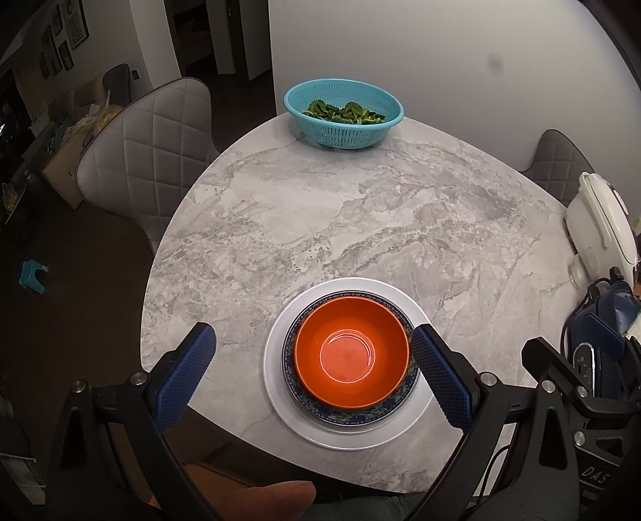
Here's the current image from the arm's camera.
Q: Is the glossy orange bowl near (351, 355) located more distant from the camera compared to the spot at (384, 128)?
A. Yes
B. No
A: B.
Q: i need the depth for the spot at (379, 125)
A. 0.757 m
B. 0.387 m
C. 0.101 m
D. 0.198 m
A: B.
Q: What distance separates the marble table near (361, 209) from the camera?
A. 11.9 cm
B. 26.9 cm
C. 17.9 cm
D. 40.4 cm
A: D.
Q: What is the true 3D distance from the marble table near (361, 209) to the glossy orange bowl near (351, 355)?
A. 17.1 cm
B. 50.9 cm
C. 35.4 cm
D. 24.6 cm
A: D.
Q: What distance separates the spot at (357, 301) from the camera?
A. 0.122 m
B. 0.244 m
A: B.
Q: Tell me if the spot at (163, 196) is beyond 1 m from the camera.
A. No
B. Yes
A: A.
